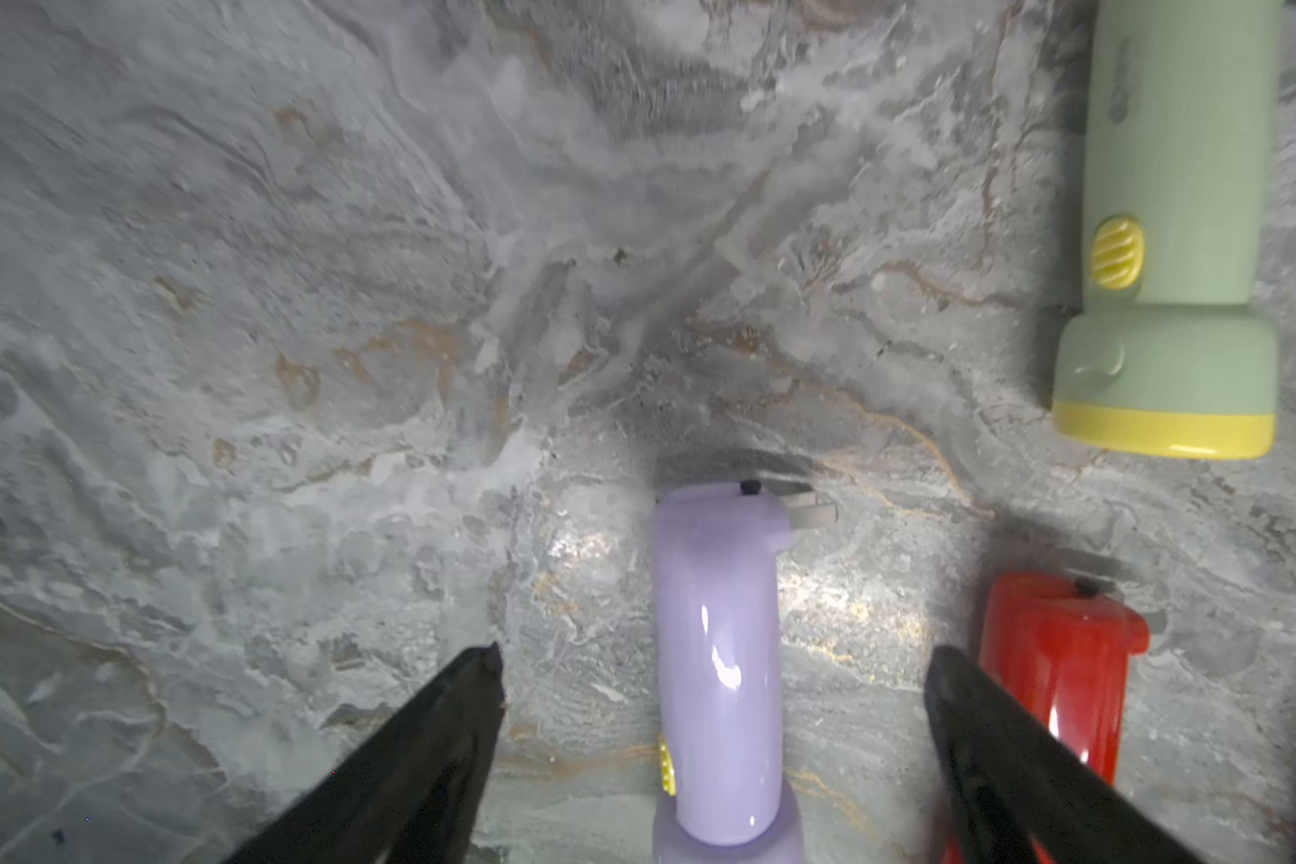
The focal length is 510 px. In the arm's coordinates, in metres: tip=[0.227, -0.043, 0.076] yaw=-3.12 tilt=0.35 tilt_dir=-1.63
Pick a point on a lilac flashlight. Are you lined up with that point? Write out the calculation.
Lilac flashlight: at (717, 669)
Going straight down, the gripper lands at: (709, 579)
Error right in the picture ≈ 0.001 m
Error up in the picture ≈ -0.024 m
Picture right, in the arm's axes = (cos(yaw), sin(yaw)) = (cos(-3.12), sin(-3.12)) = (-1.000, -0.022)
Picture up, in the arm's axes = (-sin(yaw), cos(yaw)) = (0.022, -1.000)
Move = error right · picture right + error up · picture up = 0.001 · (-1.000, -0.022) + (-0.024) · (0.022, -1.000) = (-0.002, 0.024) m
Target = tip + move = (0.227, -0.043) + (-0.002, 0.024) = (0.225, -0.019) m
Distance to move = √((-0.002)² + 0.024²) = 0.024 m
Lined up (within 0.02 m)? 0.024 ≥ 0.02, so no
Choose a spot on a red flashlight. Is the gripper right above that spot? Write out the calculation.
Red flashlight: at (1058, 653)
Going straight down, the gripper lands at: (709, 579)
Error right in the picture ≈ 0.098 m
Error up in the picture ≈ -0.025 m
Picture right, in the arm's axes = (cos(yaw), sin(yaw)) = (cos(-3.12), sin(-3.12)) = (-1.000, -0.022)
Picture up, in the arm's axes = (-sin(yaw), cos(yaw)) = (0.022, -1.000)
Move = error right · picture right + error up · picture up = 0.098 · (-1.000, -0.022) + (-0.025) · (0.022, -1.000) = (-0.099, 0.023) m
Target = tip + move = (0.227, -0.043) + (-0.099, 0.023) = (0.128, -0.020) m
Distance to move = √((-0.099)² + 0.023²) = 0.102 m
Lined up (within 0.02 m)? 0.102 ≥ 0.02, so no
